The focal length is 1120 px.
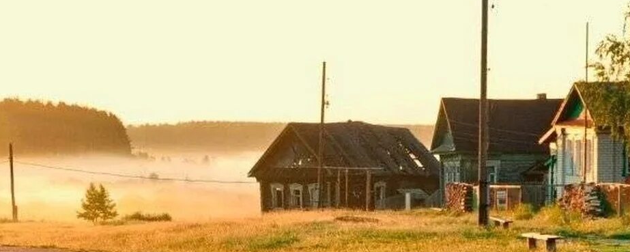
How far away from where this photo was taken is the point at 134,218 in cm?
7302

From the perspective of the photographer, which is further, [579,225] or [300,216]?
[300,216]

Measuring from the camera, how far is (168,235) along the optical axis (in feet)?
138

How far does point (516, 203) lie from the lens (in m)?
48.1

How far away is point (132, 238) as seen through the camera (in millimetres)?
42398

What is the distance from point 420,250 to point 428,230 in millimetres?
5568

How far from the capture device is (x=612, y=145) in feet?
159

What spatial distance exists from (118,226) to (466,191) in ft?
63.1

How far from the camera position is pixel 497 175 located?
210 ft

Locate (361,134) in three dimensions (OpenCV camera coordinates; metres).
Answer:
(2.70, 0.50, 66.47)

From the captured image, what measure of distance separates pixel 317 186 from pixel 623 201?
26.6 m

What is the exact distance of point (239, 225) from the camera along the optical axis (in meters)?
44.7

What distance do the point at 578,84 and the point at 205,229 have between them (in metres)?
17.1

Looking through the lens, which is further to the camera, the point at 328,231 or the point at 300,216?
the point at 300,216

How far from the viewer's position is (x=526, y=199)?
50.0 m

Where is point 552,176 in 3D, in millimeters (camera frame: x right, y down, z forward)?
(11514, 2488, 55732)

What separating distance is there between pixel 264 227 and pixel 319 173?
54.9ft

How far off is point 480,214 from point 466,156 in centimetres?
2863

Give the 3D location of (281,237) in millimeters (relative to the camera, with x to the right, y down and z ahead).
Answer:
(-1121, 3716, 37211)

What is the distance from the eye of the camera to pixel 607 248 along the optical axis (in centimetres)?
2782
